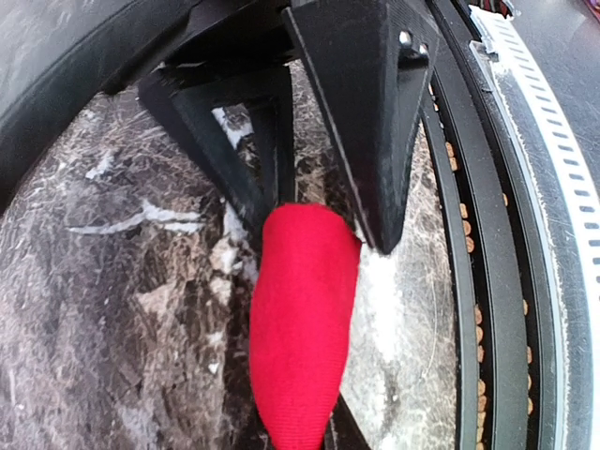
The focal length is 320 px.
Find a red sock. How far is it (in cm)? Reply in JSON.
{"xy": [303, 302], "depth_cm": 7.7}
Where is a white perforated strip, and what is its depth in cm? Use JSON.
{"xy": [501, 37], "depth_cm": 19.5}
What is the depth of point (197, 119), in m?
0.10
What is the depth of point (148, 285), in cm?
12.5
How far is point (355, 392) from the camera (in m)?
0.11
